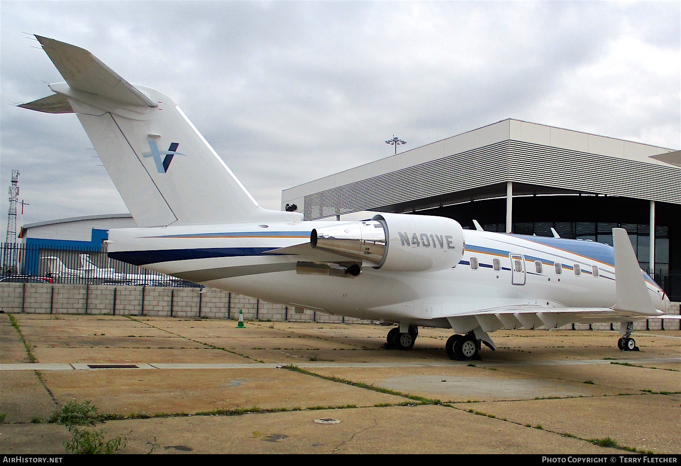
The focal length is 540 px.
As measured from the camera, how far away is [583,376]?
10.9m

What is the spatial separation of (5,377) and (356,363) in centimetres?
625

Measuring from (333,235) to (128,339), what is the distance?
21.2ft

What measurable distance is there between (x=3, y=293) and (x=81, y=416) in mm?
16401

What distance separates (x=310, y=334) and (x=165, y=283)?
9299mm

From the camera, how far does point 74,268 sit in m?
21.0

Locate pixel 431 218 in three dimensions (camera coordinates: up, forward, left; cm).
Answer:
(32, 1215, -204)

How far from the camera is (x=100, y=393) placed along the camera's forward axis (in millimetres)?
7098

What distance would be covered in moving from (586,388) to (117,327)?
12.8m

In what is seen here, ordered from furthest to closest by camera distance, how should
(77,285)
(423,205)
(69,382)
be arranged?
1. (423,205)
2. (77,285)
3. (69,382)

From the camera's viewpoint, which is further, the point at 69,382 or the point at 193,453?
the point at 69,382

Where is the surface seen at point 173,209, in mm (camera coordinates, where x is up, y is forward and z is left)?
(470, 10852, 3357)

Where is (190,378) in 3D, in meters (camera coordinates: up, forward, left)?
(-2.31, 8.58, 2.39)

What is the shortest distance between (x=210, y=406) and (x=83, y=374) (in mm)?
2986

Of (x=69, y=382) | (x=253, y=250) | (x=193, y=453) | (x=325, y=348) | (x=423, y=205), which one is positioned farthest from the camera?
(x=423, y=205)

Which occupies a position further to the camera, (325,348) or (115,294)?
(115,294)

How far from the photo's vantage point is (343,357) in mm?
12141

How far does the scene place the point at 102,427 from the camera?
550cm

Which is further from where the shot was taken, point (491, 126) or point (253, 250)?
point (491, 126)

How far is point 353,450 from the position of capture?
502 centimetres

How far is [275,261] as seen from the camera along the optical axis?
1132 cm

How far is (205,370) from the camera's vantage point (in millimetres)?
9414

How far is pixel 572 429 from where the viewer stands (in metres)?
6.23
